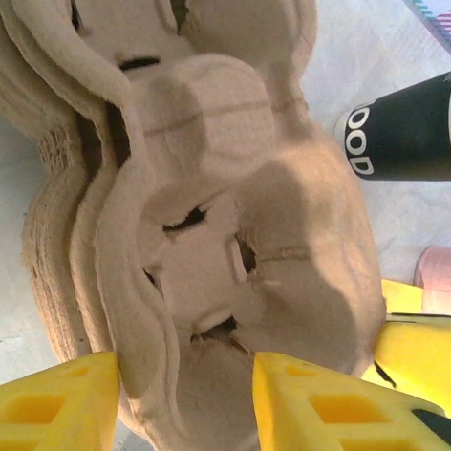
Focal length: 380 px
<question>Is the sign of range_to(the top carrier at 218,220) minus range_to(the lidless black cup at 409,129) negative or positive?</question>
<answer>Negative.</answer>
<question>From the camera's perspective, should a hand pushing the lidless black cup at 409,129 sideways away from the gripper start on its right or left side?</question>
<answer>Left.</answer>
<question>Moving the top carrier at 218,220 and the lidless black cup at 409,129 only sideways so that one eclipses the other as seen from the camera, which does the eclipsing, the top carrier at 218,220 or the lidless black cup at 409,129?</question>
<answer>The top carrier.</answer>
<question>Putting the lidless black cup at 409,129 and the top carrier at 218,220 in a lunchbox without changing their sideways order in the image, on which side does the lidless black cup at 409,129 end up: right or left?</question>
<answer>Right.</answer>
